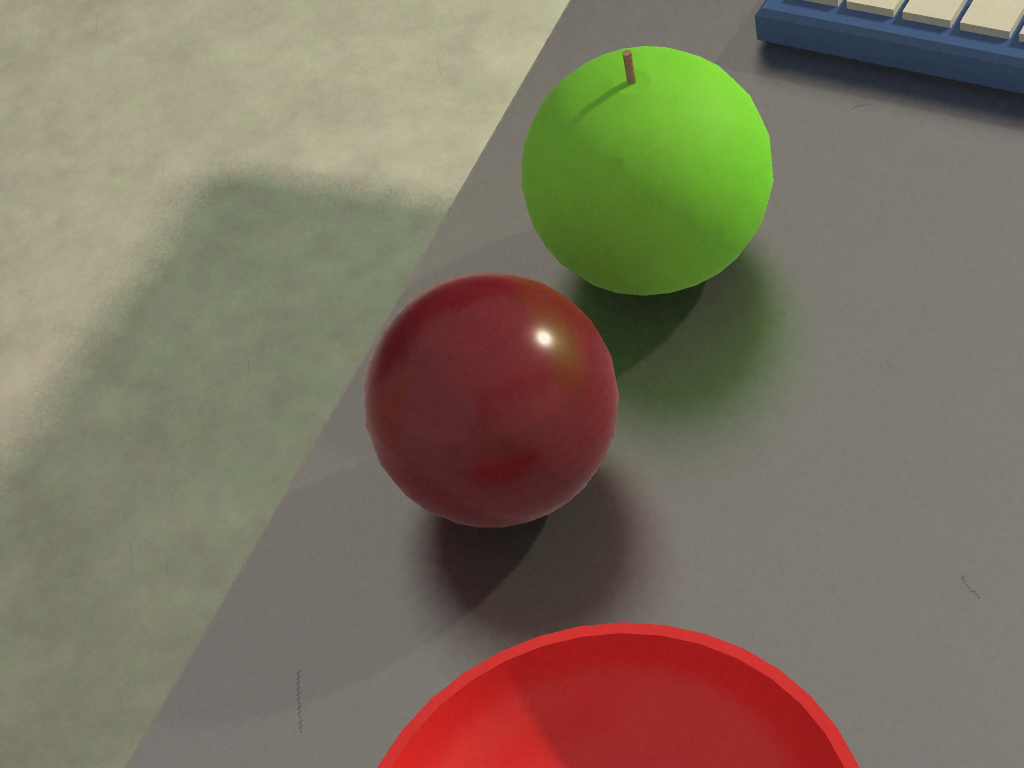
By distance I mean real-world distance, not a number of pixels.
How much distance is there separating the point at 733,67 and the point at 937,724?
25.4 centimetres

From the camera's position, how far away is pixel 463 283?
1.518ft

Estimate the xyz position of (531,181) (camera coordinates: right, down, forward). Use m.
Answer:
(0.005, -0.057, 0.510)

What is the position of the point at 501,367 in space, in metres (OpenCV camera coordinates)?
(-0.003, -0.004, 0.443)

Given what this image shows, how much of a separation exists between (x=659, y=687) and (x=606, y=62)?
181 mm

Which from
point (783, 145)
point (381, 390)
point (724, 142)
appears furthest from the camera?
point (783, 145)

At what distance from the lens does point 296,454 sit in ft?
4.686

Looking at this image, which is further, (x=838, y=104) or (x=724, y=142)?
(x=838, y=104)

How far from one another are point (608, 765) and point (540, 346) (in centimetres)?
10.3

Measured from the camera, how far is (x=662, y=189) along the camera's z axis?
1.604ft

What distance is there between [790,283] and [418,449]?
0.458ft

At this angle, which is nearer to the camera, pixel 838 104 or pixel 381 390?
pixel 381 390

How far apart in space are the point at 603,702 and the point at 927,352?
0.145m

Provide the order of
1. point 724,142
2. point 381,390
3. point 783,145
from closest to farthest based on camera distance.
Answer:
point 381,390 → point 724,142 → point 783,145

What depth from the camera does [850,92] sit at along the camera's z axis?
581mm

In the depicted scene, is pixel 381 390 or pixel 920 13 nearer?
pixel 381 390

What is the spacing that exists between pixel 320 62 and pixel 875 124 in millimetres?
1250

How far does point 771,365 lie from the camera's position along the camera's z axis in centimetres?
51.1

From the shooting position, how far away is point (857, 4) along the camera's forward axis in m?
0.584

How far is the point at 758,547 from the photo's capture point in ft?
1.543

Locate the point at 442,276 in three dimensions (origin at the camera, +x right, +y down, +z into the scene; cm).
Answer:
(-2.1, -3.3, 55.8)

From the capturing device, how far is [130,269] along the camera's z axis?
1609mm

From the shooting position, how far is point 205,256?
1.603 m
